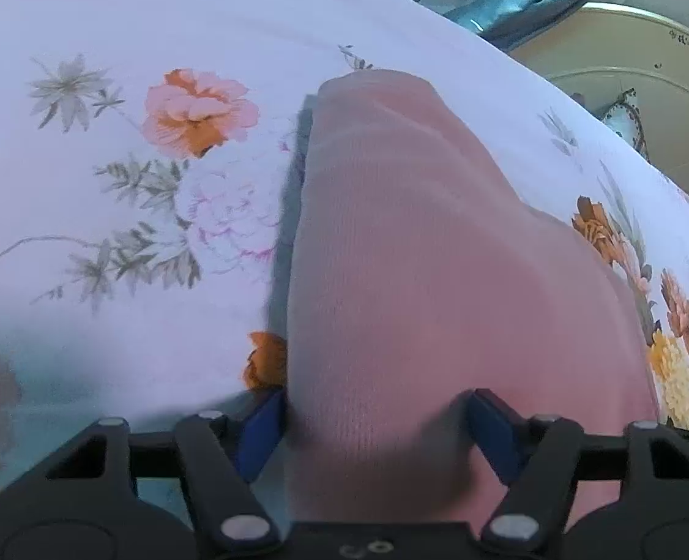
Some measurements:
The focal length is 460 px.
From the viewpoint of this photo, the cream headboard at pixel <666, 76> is 45.2in away.
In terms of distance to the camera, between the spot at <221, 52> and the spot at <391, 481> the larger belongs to the spot at <221, 52>.
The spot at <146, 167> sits 6.4in from the camera.
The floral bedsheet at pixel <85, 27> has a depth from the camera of 6.9in.
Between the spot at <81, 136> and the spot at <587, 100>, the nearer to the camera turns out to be the spot at <81, 136>.
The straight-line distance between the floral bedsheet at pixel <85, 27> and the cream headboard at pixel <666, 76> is 65.4in.
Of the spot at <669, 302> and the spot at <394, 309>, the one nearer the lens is the spot at <394, 309>.
